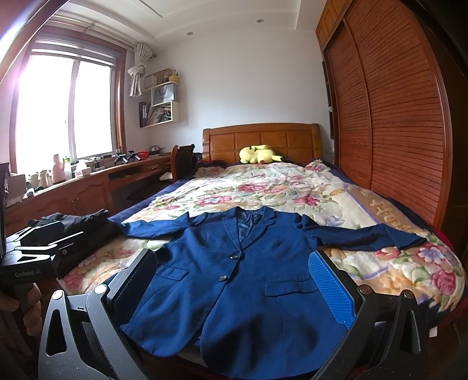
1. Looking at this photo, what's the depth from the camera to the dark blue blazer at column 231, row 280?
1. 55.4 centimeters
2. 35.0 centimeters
2.
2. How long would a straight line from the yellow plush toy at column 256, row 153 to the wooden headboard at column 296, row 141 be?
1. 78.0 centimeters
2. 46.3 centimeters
2.
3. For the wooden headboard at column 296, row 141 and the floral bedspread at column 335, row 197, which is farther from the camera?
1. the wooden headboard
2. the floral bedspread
1.
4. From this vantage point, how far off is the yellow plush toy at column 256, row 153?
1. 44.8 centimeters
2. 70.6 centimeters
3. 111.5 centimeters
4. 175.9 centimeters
4.
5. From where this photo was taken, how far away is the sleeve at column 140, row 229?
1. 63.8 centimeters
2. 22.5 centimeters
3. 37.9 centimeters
1.
